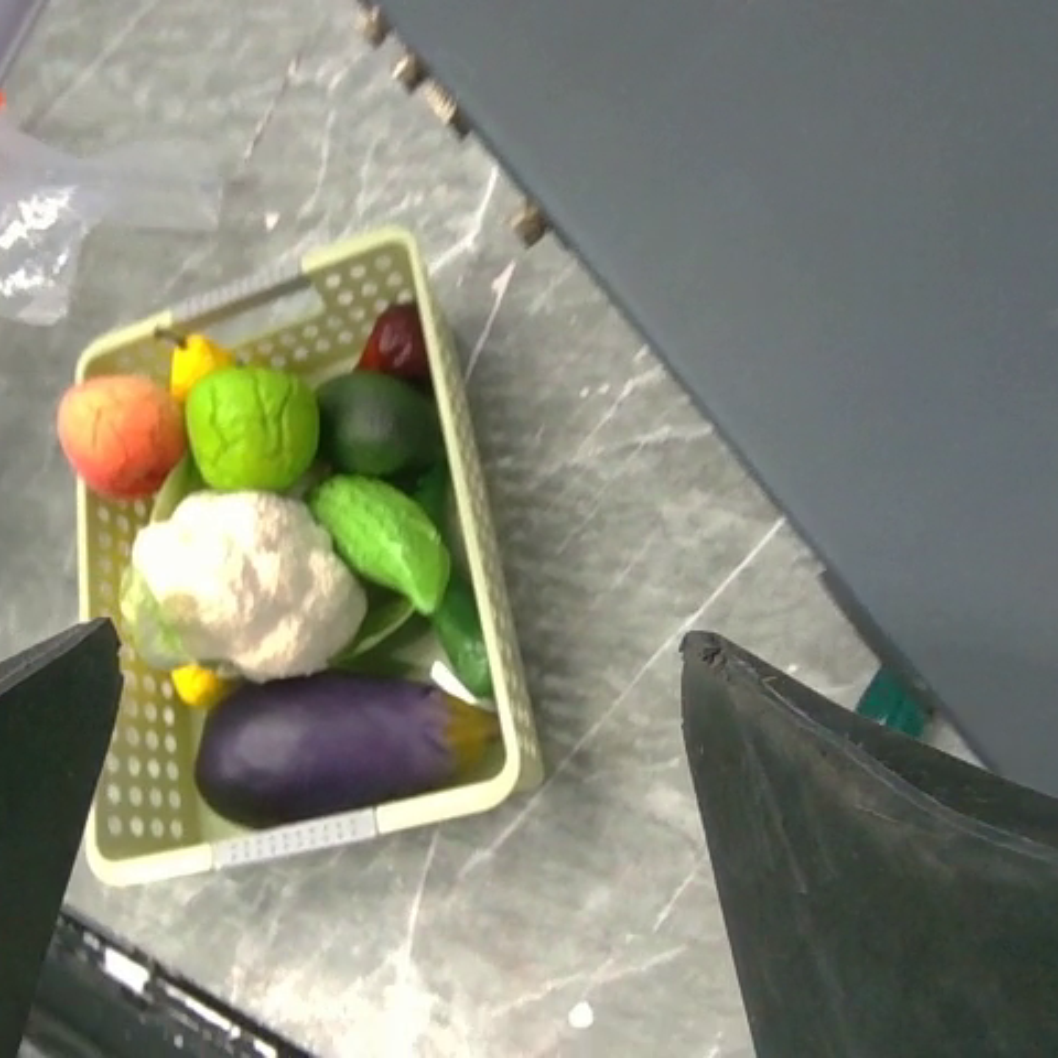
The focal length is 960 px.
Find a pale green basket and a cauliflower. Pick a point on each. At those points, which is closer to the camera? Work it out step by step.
Pale green basket: at (298, 309), depth ~ 52.8 cm
Cauliflower: at (252, 589), depth ~ 42.0 cm
Depths: 42.0 < 52.8
Closer to the camera: cauliflower
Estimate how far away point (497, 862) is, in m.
0.46
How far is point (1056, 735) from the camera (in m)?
0.15
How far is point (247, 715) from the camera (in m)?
0.45
